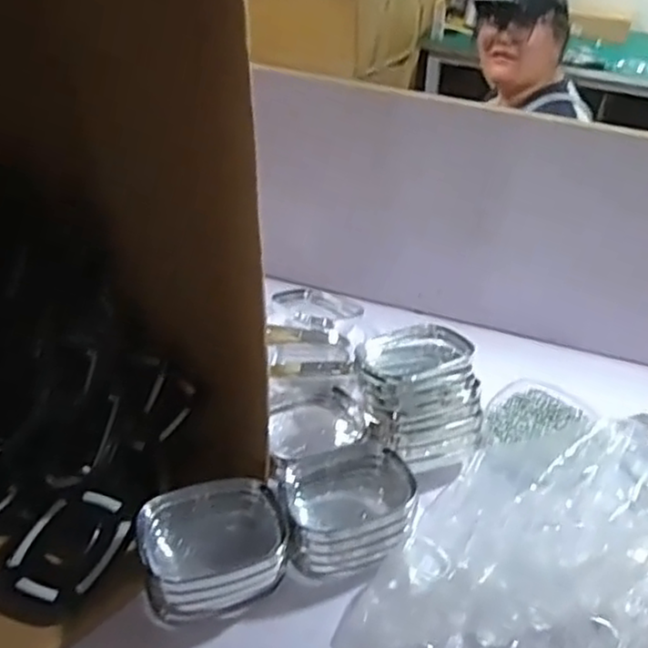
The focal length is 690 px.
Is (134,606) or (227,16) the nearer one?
(227,16)

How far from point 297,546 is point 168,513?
0.113 metres

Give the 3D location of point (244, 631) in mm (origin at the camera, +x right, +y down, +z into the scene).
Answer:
(-67, 264, 583)

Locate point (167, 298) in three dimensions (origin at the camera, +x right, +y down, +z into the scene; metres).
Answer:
(-0.142, -0.021, 0.669)

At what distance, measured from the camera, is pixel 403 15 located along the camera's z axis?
1.990 meters

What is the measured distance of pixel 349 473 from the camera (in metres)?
0.652

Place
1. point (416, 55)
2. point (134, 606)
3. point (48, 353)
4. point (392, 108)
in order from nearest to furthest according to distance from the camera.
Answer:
point (134, 606)
point (48, 353)
point (392, 108)
point (416, 55)

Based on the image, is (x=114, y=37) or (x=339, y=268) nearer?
(x=114, y=37)

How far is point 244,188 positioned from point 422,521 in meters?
0.332

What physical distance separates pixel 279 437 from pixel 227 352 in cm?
15.5

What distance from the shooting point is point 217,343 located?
633mm

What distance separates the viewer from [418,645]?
21.44 inches

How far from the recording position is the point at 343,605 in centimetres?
59.2

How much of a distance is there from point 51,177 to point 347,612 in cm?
47.9

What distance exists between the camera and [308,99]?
0.887 metres

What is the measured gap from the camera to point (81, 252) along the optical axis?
0.706 metres

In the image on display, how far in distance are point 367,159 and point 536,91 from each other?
749mm

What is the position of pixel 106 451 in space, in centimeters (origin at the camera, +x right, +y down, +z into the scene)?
(-19.0, 11.5, 63.4)

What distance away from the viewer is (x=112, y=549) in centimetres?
60.5

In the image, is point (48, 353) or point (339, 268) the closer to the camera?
point (48, 353)

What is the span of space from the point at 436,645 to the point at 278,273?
0.577 metres

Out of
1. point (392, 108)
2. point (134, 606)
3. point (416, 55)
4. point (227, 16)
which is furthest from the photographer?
point (416, 55)

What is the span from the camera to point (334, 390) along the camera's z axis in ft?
2.467
